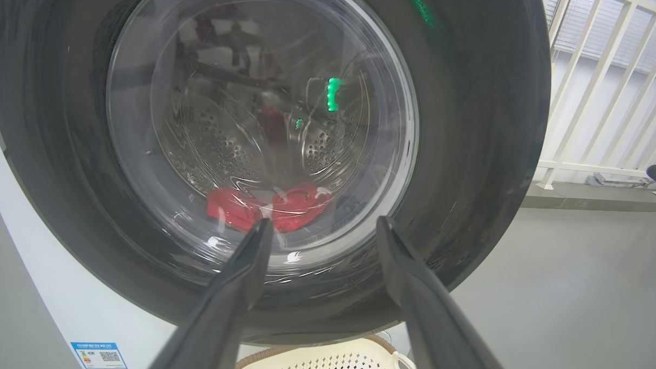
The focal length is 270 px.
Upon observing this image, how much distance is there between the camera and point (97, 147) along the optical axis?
0.878 ft

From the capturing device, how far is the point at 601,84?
1.168 metres

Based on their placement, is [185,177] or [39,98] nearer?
[39,98]

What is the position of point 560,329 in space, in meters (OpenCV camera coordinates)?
(0.596, 0.373, 0.652)

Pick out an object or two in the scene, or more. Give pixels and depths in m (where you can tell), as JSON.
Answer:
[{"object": "red clothes", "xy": [238, 206], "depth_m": 0.369}, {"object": "door glass", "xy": [248, 129]}]

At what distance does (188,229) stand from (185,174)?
2.84 inches

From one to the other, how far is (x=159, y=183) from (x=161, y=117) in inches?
3.17

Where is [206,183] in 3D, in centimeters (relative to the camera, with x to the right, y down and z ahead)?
(-16.8, -0.2, 36.0)

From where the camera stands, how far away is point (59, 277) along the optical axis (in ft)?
1.064

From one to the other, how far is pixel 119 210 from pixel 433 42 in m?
0.381

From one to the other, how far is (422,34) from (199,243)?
0.354 metres

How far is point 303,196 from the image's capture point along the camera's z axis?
0.382m

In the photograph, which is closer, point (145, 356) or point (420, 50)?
point (420, 50)

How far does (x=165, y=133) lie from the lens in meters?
0.317

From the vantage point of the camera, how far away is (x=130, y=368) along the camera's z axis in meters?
0.415

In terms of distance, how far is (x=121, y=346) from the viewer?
0.392 m

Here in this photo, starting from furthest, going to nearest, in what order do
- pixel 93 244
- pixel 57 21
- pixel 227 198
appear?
pixel 227 198 → pixel 93 244 → pixel 57 21

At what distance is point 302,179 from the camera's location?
0.381 metres
